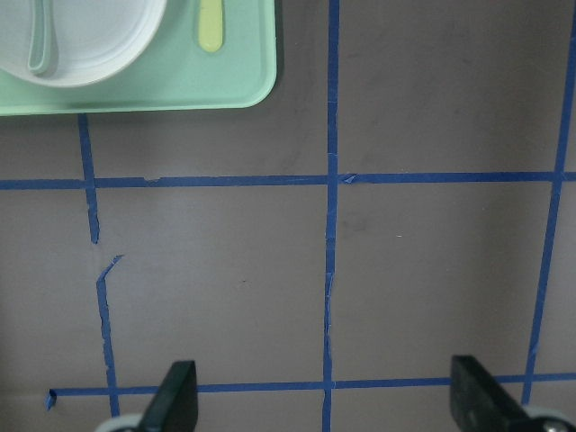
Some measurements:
Estimate the real-world distance between the plate located at (89, 36) and point (280, 382). I need it in cm.
Answer: Best guess: 40.3 cm.
Out of point (526, 399) and point (338, 193), which is closer in?
Answer: That would be point (338, 193).
How much distance separates the camera from the plate located at (89, 36) in cm?
Answer: The plate located at (89, 36) sits about 37.8 cm away.
